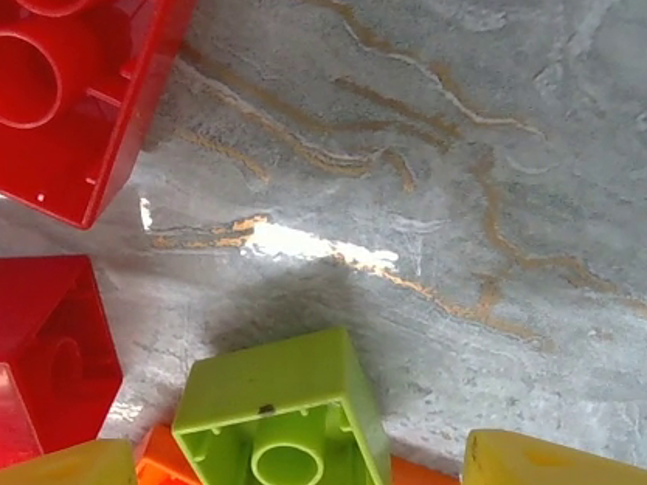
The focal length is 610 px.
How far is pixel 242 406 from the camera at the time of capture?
4.04 inches

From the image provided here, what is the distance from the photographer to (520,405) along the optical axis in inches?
5.05

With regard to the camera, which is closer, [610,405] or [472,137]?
[472,137]

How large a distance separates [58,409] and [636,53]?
4.35 inches

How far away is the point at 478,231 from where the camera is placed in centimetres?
10.9

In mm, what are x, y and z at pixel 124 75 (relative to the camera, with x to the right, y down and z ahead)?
(-25, -21, 73)

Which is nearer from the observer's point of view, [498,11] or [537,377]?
[498,11]

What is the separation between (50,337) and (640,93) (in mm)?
104

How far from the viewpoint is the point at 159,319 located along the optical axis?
0.12 meters

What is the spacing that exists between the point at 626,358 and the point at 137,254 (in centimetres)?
9.7

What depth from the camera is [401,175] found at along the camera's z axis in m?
0.10

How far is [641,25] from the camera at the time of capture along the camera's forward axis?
9.2 centimetres

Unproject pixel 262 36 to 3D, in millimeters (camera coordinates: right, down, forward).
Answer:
(-10, -32, 94)

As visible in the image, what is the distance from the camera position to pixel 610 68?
0.312 feet

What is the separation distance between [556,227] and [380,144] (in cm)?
3.5

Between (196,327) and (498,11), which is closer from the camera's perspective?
(498,11)

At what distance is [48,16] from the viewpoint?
0.07 m

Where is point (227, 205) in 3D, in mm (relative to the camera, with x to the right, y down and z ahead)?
(-17, -7, 108)

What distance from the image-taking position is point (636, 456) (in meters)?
0.13

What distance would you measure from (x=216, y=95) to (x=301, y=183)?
0.82 inches
